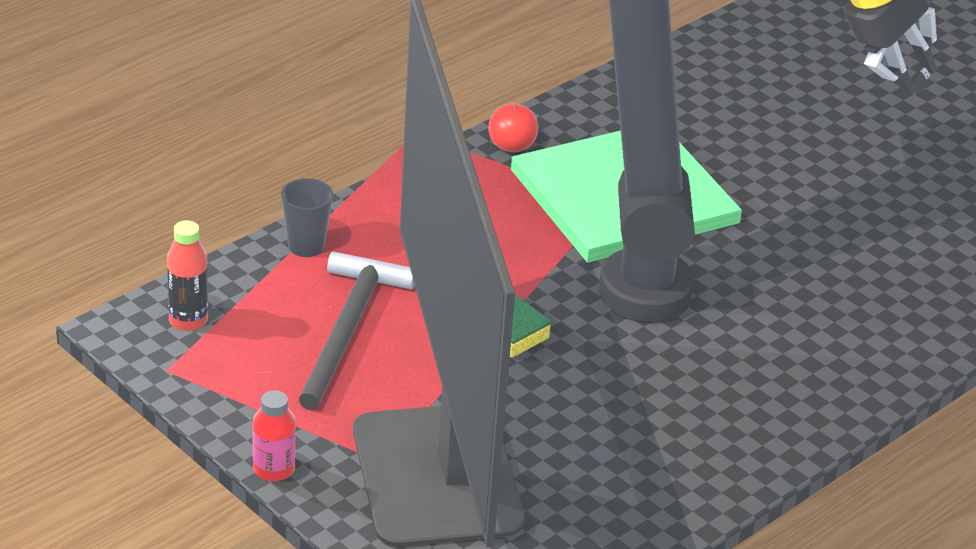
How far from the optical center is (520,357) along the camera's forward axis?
9.721 ft

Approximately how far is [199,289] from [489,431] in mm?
638

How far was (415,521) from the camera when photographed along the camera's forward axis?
2714mm

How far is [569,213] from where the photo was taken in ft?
10.371

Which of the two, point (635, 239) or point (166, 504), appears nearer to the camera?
point (635, 239)

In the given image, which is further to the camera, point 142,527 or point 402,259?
point 142,527

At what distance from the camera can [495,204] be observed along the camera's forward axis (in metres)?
3.207

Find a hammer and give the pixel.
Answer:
[349, 315]

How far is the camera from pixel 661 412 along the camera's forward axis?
114.10 inches

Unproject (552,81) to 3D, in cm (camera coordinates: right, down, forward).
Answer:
(12.2, -36.5, 458.5)

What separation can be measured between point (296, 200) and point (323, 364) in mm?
290

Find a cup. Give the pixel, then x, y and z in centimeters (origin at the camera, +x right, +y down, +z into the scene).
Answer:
(306, 215), at (-22.7, -7.4, 304.3)

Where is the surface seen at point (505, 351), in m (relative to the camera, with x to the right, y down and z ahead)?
(0.016, 0.074, 2.328)

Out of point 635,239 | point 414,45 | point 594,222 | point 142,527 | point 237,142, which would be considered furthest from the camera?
point 237,142

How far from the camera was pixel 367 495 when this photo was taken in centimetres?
274.7

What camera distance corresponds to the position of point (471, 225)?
2.433m

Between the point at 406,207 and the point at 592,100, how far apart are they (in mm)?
652

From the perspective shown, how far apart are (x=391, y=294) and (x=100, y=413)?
89.7 centimetres

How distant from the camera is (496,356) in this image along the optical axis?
2.353 metres
